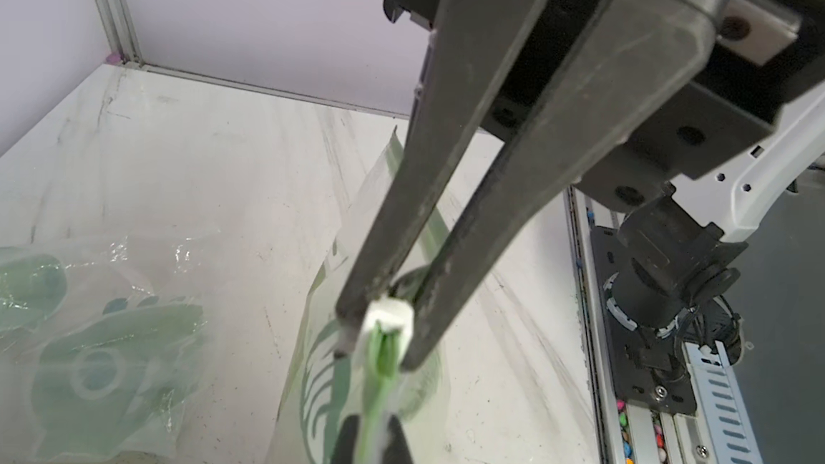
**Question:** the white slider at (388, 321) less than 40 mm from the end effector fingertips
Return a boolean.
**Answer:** True

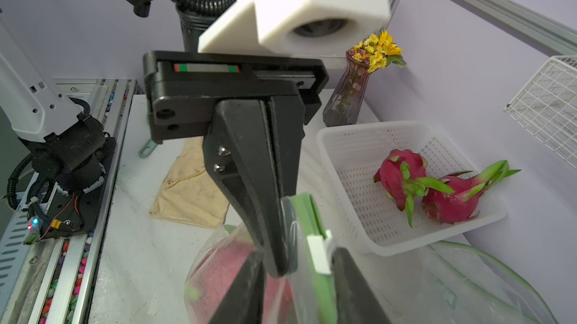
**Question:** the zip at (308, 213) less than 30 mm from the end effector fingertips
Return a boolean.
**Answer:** True

